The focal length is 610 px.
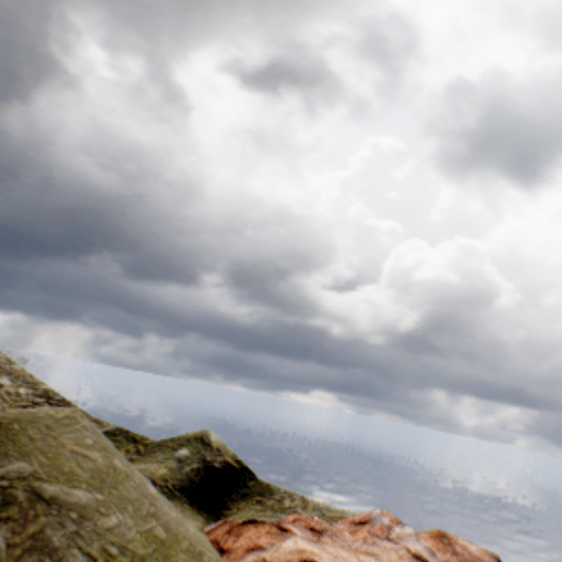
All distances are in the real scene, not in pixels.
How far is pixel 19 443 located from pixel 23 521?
3912mm

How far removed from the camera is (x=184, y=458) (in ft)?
149

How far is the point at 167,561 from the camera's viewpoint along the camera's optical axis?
24.3 meters

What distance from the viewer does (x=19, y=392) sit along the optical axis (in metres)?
53.6

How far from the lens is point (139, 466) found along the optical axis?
141 feet

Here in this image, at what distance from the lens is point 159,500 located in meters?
28.5

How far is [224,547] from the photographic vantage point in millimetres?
29748

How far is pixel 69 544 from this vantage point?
70.8 feet

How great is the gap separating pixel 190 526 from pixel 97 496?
21.9 feet

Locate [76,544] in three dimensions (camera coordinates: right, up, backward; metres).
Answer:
(-6.36, -8.51, -21.76)

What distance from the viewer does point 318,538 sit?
31.5 metres

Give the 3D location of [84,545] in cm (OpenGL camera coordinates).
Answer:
(-616, -863, -2189)

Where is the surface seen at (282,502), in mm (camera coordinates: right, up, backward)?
(641, -15182, -43565)

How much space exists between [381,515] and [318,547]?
9.39 m

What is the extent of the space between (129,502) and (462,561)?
23.9m

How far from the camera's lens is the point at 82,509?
23184 millimetres
